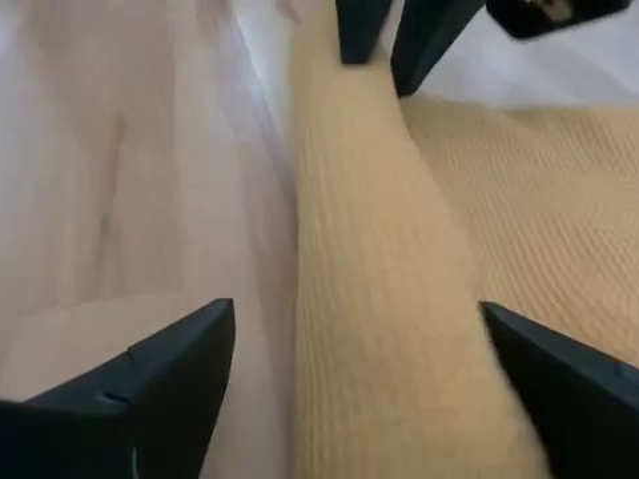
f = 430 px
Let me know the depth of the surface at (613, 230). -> about 15.4 cm
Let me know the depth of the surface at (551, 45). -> about 31.4 cm
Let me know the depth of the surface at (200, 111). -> about 21.3 cm
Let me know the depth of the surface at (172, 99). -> about 21.9 cm
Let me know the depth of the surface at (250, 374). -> about 11.7 cm
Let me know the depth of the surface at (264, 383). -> about 11.5 cm
